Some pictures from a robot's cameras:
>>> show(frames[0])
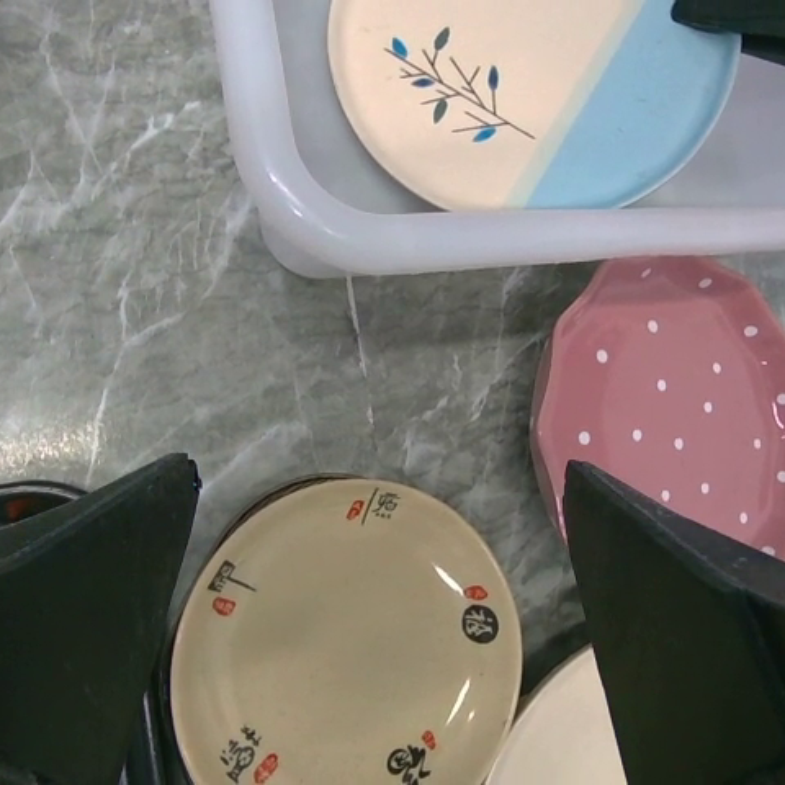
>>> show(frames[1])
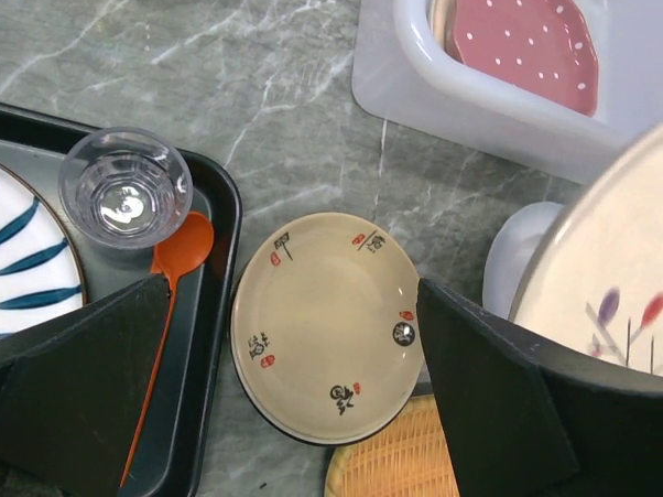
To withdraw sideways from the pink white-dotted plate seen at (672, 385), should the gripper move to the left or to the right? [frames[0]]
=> left
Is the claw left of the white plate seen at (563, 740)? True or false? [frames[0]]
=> true
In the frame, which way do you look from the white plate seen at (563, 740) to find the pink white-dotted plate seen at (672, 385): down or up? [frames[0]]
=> up
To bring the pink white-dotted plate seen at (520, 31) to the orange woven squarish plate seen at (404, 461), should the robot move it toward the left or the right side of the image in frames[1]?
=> left
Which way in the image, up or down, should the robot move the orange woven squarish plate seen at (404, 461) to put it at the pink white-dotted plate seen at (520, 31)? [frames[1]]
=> up
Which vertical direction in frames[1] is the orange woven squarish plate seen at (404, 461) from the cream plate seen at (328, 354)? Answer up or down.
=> down
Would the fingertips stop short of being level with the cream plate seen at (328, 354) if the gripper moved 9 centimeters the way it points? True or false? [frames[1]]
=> false
